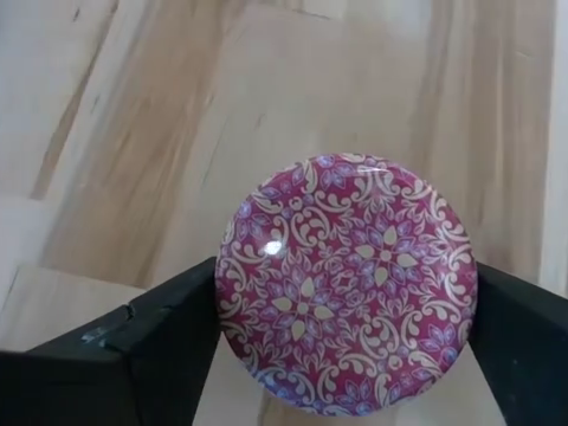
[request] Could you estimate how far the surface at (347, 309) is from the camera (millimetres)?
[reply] 85
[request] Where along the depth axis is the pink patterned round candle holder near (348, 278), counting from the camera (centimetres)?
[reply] 8.6
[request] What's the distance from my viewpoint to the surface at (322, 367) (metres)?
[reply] 0.085
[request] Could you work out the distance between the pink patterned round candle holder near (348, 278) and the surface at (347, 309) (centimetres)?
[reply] 0.7
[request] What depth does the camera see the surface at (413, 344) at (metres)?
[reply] 0.083
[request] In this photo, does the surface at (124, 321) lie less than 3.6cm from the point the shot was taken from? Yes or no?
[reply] No
